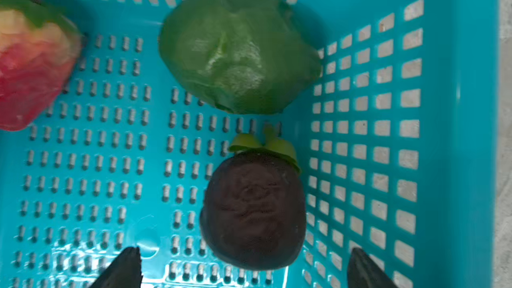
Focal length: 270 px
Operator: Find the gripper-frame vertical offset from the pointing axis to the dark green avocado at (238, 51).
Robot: 0.052 metres up
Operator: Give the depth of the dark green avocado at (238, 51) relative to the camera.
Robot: ~0.126 metres
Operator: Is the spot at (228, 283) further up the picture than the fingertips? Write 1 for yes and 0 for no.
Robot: 0
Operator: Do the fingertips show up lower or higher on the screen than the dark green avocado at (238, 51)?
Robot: lower
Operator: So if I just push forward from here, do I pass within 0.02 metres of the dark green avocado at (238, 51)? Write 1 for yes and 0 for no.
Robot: 0
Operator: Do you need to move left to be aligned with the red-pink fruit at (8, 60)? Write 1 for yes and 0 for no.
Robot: 1
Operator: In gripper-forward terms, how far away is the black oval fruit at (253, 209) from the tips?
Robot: ~0.033 metres
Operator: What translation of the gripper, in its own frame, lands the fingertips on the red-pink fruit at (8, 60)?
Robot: 0.117 metres left; 0.047 metres up; 0.069 metres forward
